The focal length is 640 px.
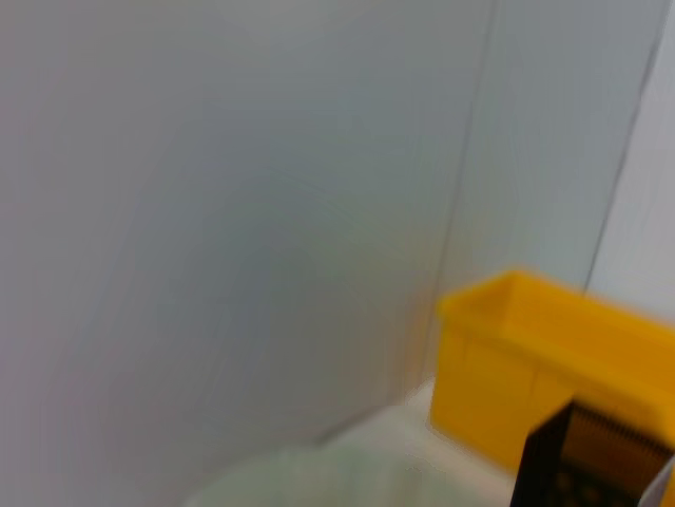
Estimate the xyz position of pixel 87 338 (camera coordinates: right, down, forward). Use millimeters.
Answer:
(-130, 44, 346)

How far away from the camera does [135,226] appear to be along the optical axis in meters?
0.345

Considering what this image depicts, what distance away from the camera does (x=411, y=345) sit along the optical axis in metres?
0.604

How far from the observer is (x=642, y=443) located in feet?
1.384

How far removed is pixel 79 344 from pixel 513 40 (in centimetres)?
42.6

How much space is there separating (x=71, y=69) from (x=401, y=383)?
0.423 metres

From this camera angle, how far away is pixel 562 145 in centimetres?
70.0

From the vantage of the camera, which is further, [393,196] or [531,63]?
[531,63]

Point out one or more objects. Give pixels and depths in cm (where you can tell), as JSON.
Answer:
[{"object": "trash can", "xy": [550, 371], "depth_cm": 49.2}, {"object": "pen holder", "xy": [592, 466]}]

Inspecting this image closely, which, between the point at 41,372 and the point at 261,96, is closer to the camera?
the point at 41,372

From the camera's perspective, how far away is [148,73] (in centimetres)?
32.1

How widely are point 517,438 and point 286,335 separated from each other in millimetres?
218

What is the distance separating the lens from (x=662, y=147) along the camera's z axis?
0.824m

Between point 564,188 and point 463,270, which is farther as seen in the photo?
point 564,188

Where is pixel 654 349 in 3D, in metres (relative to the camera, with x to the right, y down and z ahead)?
(0.277, 0.079, 0.554)

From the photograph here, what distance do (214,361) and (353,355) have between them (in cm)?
15.1

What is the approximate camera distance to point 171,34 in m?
0.323

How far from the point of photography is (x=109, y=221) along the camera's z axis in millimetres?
333
